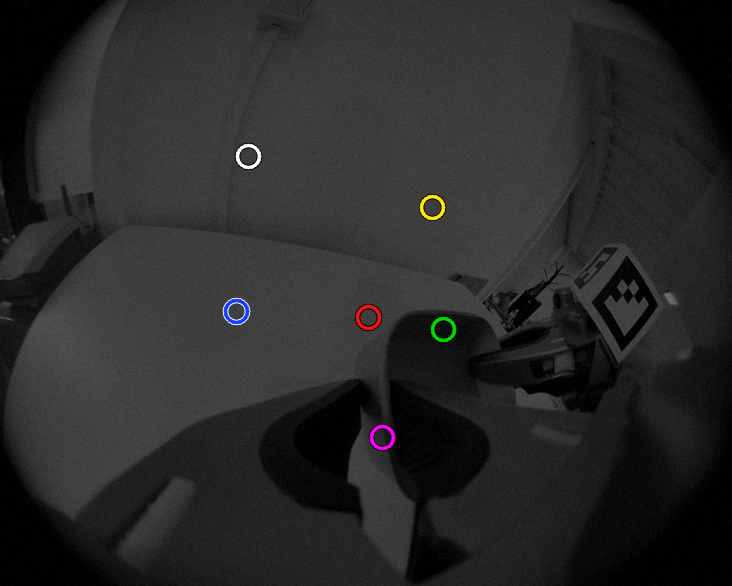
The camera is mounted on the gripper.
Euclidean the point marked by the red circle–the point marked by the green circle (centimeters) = 17.2
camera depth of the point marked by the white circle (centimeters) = 25.4
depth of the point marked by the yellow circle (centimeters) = 53.7
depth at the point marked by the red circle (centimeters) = 31.3
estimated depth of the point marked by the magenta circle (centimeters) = 8.4
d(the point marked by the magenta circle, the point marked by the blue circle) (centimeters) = 23.6
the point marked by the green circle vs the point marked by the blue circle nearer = point marked by the green circle
